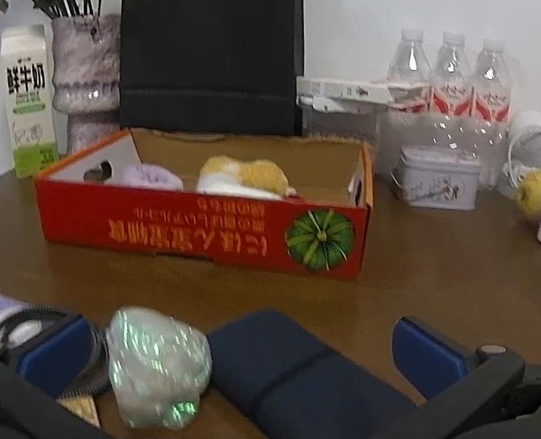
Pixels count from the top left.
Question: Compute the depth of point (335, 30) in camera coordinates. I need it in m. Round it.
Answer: 0.64 m

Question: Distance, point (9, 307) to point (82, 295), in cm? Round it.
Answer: 6 cm

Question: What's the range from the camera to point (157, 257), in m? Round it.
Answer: 0.43 m

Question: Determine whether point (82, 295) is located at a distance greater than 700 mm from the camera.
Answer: No

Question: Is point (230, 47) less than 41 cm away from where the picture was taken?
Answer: No

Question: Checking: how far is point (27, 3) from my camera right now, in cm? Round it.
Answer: 70 cm

